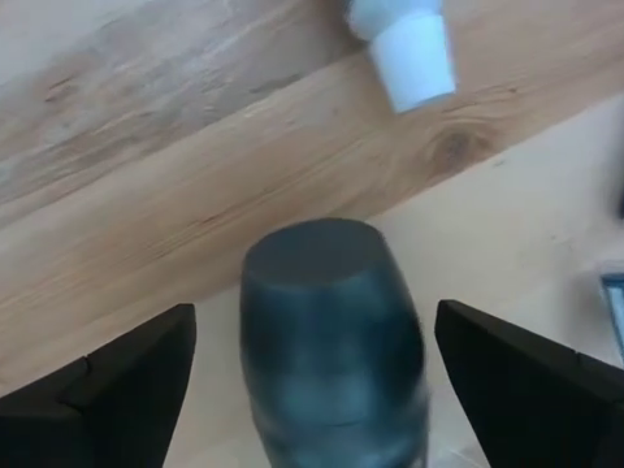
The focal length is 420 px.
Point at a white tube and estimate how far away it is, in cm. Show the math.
Pixel: (399, 25)
Edges: (372, 57), (447, 42)
Span in pixels = √((447 − 372)² + (57 − 42)²) = 76 px
Physical span ≈ 1.7 cm
Distance = focal length × physical span / span in pixels = 420 × 1.7 / 76 = 9.4 cm
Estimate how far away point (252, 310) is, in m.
0.089
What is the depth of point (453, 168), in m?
0.122
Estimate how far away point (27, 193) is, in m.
0.113
